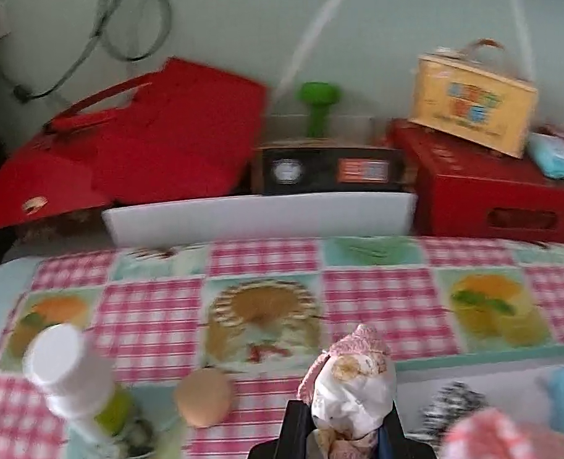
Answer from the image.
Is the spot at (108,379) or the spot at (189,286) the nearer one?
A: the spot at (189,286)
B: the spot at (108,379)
B
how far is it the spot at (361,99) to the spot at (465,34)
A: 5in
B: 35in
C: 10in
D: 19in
C
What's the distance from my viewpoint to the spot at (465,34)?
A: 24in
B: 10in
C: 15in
A
